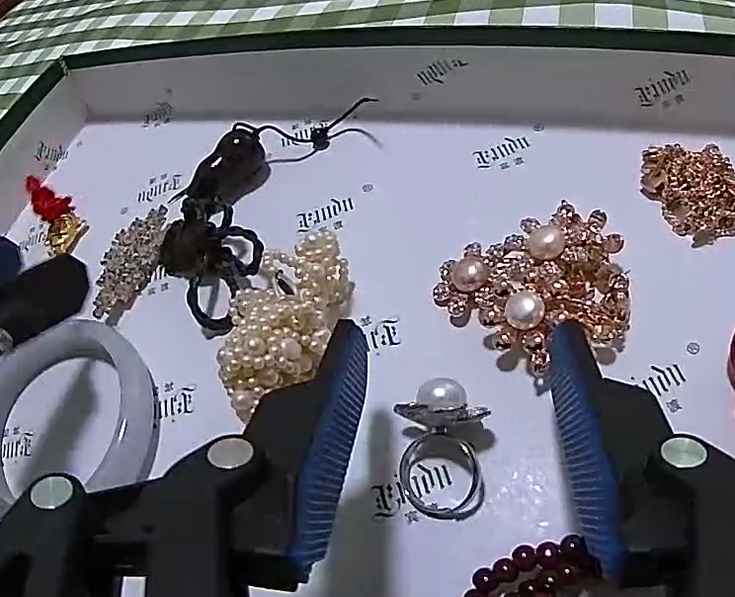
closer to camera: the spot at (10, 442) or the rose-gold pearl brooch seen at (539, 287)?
the rose-gold pearl brooch seen at (539, 287)

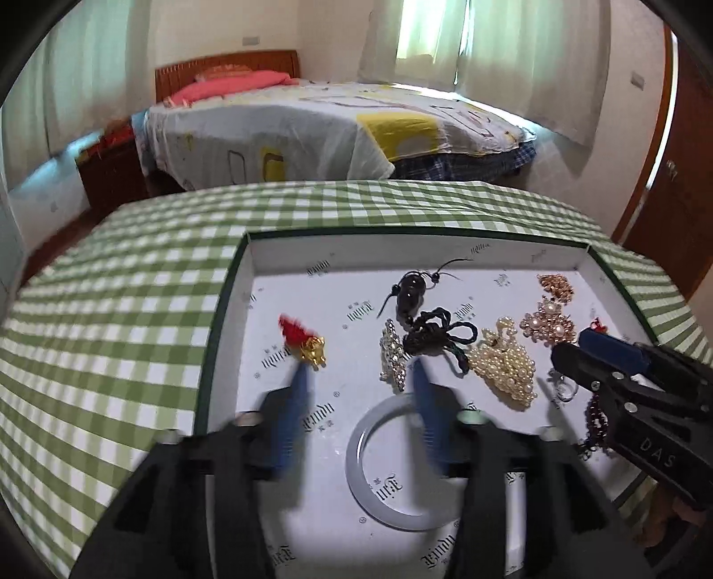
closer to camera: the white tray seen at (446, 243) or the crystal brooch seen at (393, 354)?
the crystal brooch

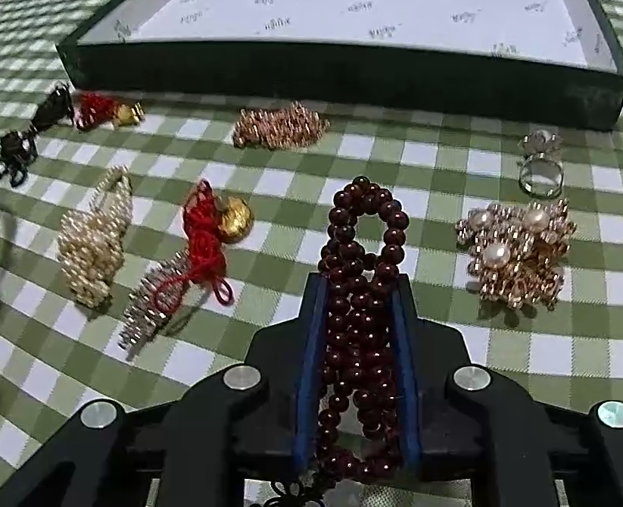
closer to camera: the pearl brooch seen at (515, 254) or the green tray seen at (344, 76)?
the pearl brooch

